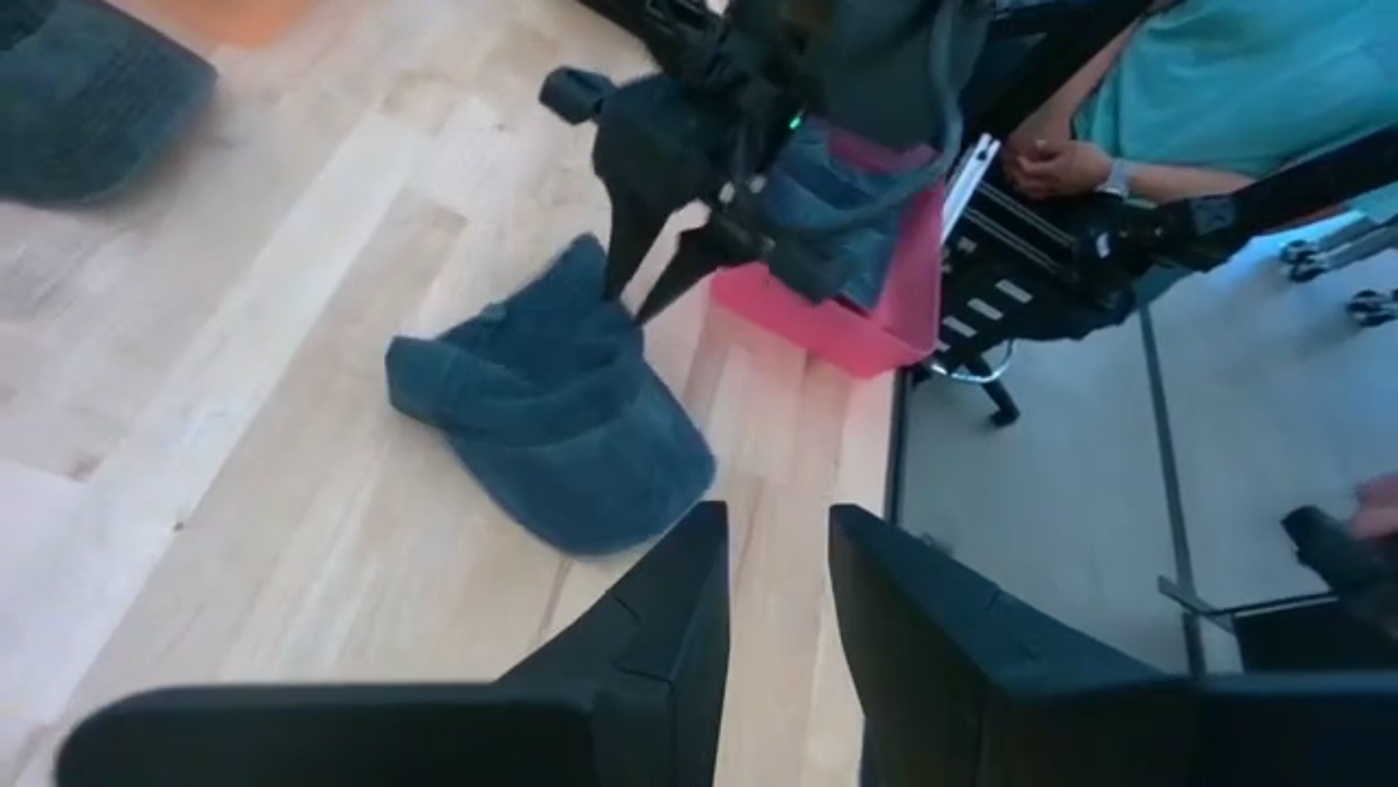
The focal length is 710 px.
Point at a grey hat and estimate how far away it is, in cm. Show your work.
Location: (540, 392)
Endpoints: (488, 308), (620, 550)
Span in the image = √((620 − 488)² + (550 − 308)²) = 276 px
Physical span ≈ 16.9 cm
Distance = focal length × physical span ÷ span in the image = 710 × 16.9 ÷ 276 = 43.5 cm
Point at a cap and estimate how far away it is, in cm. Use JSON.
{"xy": [103, 86], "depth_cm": 38.0}
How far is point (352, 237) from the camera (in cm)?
45.2
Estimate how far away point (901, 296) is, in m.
0.629
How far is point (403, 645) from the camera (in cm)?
37.3
